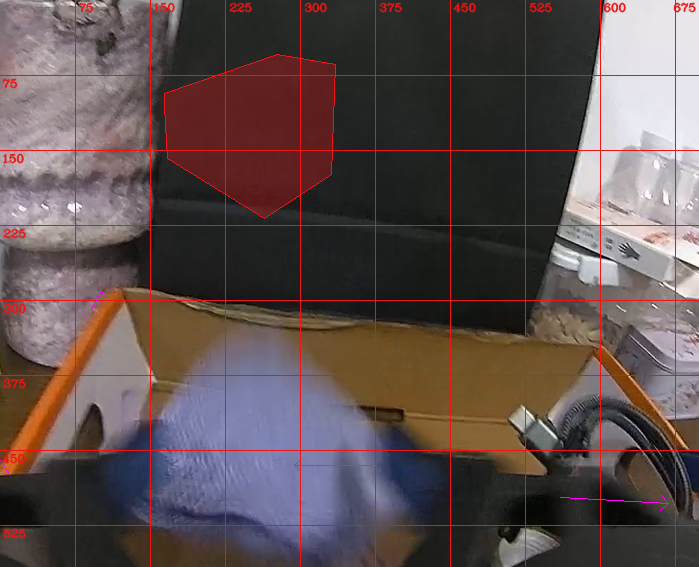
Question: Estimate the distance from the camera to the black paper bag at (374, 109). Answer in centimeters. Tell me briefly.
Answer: Roughly 29.2 centimeters.

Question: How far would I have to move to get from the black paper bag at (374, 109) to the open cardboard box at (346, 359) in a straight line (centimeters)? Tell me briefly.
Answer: Around 15.2 centimeters, point to point.

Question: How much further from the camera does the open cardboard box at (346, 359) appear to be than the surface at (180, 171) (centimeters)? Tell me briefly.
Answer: Around 4.3 centimeters deeper.

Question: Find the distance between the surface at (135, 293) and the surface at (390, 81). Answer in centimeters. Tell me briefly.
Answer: Straight line: 19.3 centimeters.

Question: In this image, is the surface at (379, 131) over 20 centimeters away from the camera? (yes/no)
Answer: yes

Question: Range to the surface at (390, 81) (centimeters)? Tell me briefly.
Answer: Looks like 28.7 centimeters.

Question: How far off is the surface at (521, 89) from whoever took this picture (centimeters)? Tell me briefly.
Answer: Roughly 29.3 centimeters.

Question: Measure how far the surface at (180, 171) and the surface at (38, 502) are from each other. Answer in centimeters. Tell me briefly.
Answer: Best guess: 24.2 centimeters.

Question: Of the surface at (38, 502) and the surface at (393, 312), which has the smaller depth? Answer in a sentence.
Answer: The surface at (38, 502) sits closer.

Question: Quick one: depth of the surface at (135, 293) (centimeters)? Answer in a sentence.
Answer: It's roughly 29.7 centimeters from the lens.

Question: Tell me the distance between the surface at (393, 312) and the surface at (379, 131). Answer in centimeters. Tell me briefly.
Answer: About 11.4 centimeters apart.

